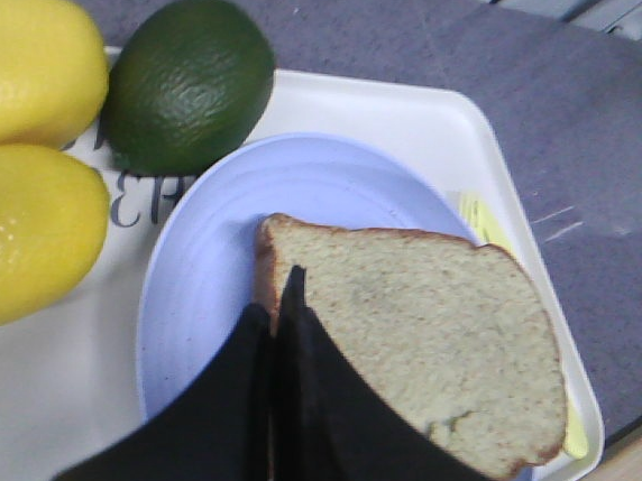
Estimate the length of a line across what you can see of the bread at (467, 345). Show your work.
Real span ~ 14.5 cm
Edges: (304, 222), (564, 419)
Span in pixels = sqrt((564 - 304)**2 + (419 - 222)**2) = 326 px
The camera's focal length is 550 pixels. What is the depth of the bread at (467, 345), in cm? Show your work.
Depth = focal length * real span / span in pixels = 550 * 14.5 / 326 = 24.5 cm
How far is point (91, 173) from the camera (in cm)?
20.3
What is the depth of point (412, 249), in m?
0.26
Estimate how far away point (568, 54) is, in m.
0.59
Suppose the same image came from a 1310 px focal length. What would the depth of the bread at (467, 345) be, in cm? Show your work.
Depth = focal length * real span / span in pixels = 1310 * 14.5 / 326 = 58.3 cm
